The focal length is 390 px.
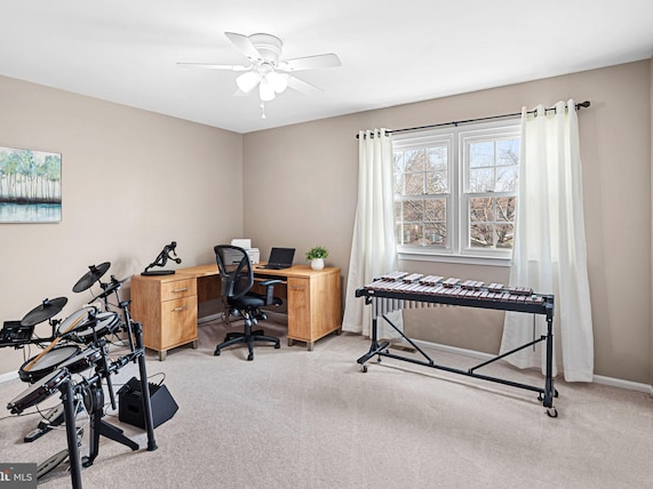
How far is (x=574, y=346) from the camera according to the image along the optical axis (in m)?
3.12

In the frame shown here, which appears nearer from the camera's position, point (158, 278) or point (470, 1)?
point (470, 1)

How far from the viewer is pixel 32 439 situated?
2.36 meters

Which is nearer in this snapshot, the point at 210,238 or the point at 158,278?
the point at 158,278

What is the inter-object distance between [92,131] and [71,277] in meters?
1.39

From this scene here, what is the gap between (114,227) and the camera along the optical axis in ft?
13.1

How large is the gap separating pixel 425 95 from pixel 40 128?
349 centimetres

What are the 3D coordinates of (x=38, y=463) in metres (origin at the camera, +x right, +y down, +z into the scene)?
(-1.58, 1.20, 2.15)

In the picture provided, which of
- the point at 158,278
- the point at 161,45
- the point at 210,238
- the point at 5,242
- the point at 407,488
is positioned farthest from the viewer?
the point at 210,238

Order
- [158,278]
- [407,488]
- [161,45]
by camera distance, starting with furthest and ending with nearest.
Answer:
1. [158,278]
2. [161,45]
3. [407,488]

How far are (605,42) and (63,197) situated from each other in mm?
4464

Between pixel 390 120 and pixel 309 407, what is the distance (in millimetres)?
2948

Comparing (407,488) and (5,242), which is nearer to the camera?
(407,488)

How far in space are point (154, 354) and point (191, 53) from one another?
275 centimetres

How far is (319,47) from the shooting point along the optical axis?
108 inches

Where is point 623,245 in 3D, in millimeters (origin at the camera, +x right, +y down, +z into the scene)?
(2274, 4, 3036)

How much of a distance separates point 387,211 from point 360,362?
156 centimetres

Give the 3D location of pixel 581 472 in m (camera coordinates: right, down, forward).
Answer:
(1.33, 1.19, 2.08)

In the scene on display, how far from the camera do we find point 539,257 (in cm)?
328

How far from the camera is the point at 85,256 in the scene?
12.3 ft

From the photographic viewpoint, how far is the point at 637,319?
9.87ft

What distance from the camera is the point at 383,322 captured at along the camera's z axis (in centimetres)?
411

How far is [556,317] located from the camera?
322 centimetres
